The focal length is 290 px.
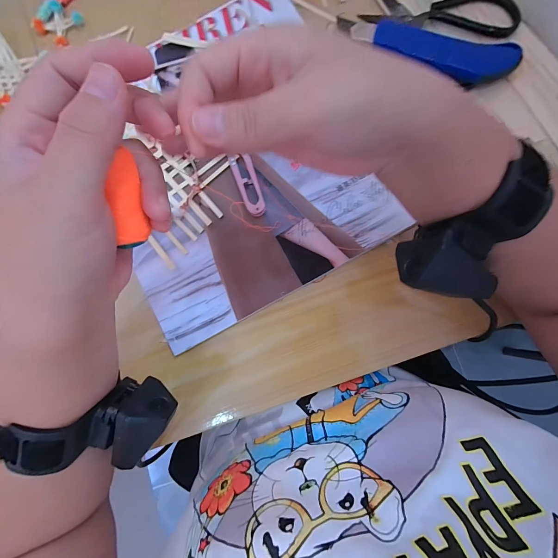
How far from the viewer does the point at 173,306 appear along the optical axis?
0.28 meters

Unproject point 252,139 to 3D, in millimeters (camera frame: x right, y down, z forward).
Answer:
(-13, -66, 136)

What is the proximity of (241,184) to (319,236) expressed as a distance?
3.77 inches

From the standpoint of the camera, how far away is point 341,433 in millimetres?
216

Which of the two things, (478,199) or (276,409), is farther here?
(276,409)

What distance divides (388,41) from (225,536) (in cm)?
43.8

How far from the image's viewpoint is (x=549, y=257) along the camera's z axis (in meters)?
0.23

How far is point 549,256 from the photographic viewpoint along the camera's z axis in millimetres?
231

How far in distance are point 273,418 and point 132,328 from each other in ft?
0.55

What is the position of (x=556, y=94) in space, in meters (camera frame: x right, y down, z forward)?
(0.269, -0.180, 0.279)

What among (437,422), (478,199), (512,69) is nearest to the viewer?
(478,199)

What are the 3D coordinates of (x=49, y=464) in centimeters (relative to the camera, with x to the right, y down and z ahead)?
(-13.5, 10.9, 16.8)

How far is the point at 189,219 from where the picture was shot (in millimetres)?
297

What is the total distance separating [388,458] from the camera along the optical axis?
0.600 ft

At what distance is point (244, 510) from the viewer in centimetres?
18.2

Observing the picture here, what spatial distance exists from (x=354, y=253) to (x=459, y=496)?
0.19 metres

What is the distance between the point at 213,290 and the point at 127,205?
0.15m

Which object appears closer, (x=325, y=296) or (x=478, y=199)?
(x=478, y=199)

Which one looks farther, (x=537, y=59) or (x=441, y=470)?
(x=537, y=59)

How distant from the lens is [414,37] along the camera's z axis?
0.28 m

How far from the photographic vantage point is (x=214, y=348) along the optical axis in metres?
0.29

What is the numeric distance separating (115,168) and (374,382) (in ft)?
0.90

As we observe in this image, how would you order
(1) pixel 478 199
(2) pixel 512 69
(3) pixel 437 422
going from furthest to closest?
(2) pixel 512 69 > (3) pixel 437 422 > (1) pixel 478 199
